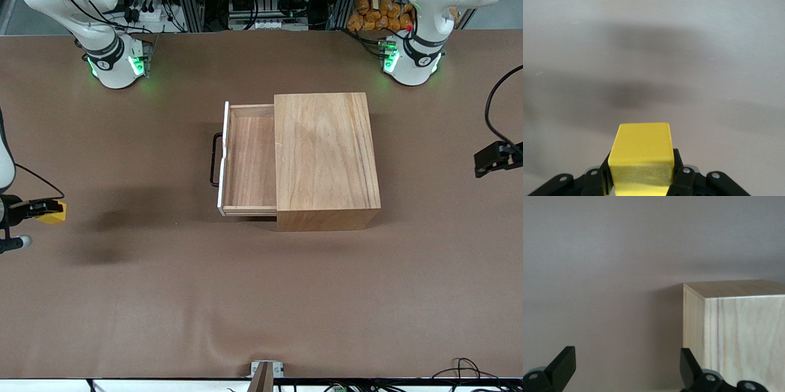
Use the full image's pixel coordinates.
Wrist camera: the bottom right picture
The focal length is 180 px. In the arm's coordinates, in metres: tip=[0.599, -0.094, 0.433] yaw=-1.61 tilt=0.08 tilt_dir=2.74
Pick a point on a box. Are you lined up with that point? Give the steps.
Box: at (734, 330)
Where the gripper would land: (639, 288)
Gap right in the image ≈ 0.218 m
Gap up in the image ≈ -0.069 m
Image right, in the arm's axes = (cos(yaw), sin(yaw)) = (cos(-1.61), sin(-1.61)) = (-0.039, -0.999)
Image up, in the arm's axes = (-sin(yaw), cos(yaw)) = (0.999, -0.039)
Move = gap right × image right + gap up × image up = 0.218 × (-0.039, -0.999) + (-0.069) × (0.999, -0.039) = (-0.077, -0.215) m
Goal = tip + move = (0.599, -0.094) + (-0.077, -0.215) = (0.522, -0.309) m
Distance to move = √((-0.077)² + (-0.215)²) = 0.228 m
Lined up (within 0.02 m)? 0.228 ≥ 0.02, so no
